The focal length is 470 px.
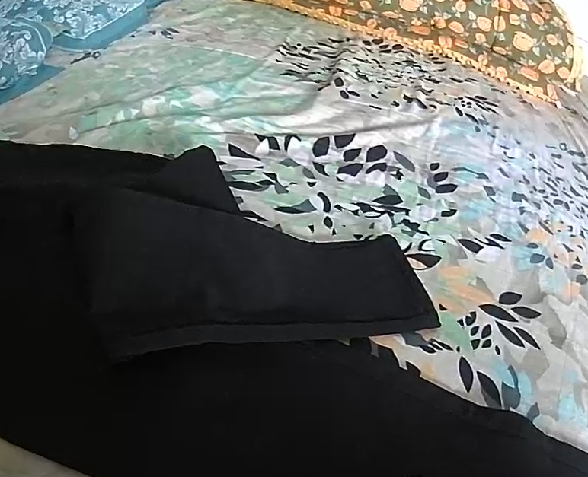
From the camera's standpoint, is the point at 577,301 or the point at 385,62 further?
the point at 385,62

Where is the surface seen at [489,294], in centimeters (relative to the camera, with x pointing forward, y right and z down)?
(50.3, 22.5, 5.1)

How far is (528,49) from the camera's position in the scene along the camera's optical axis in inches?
39.86

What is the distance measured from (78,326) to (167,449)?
13.9 cm

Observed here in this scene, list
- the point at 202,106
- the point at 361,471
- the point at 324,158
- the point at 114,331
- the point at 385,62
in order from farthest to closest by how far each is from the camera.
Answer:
the point at 385,62 > the point at 202,106 > the point at 324,158 > the point at 114,331 > the point at 361,471

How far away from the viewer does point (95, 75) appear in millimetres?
828

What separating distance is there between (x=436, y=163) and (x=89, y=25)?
2.750 ft

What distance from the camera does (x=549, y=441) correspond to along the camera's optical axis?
13.85 inches

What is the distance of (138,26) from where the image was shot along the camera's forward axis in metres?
1.095

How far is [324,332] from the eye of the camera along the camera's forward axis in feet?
1.307

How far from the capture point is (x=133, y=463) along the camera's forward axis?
28.6 centimetres

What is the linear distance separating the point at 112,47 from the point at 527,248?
35.50 inches

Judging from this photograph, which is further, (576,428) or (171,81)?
(171,81)

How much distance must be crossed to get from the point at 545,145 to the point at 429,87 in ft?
0.875

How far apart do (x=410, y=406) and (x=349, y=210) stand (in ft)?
0.920

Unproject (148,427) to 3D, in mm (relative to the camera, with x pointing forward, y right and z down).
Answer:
(309, -104, 136)

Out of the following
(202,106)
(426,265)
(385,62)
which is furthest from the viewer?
(385,62)

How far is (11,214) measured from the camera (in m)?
0.458

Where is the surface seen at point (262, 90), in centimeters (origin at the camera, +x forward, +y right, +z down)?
(82.1, -4.6, -26.9)

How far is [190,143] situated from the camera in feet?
2.178

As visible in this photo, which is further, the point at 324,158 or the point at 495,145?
the point at 495,145

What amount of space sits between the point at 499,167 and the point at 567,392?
1.373ft

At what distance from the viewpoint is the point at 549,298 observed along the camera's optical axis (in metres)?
0.517
